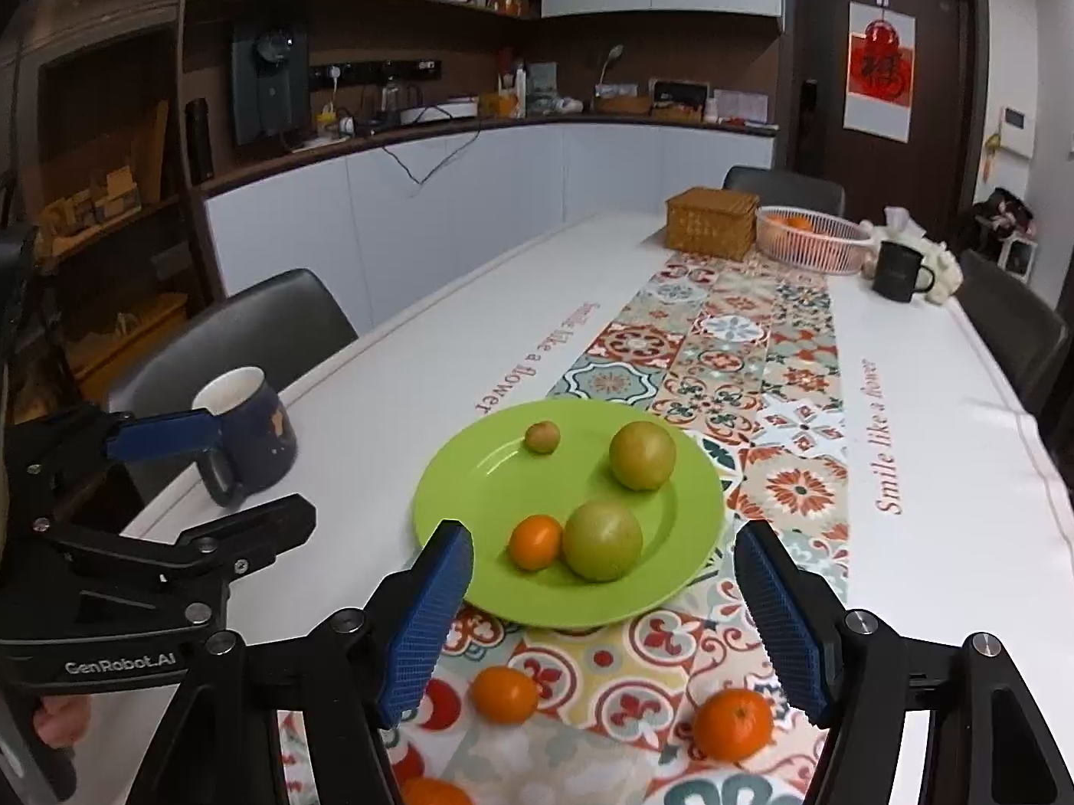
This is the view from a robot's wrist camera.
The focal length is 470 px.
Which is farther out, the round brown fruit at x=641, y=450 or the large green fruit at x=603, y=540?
the round brown fruit
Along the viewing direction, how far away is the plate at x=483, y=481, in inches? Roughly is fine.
14 in
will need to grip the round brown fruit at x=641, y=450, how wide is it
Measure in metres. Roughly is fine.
0.05 m
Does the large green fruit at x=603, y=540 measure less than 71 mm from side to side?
yes
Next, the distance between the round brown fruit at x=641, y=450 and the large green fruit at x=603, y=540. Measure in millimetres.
79 mm
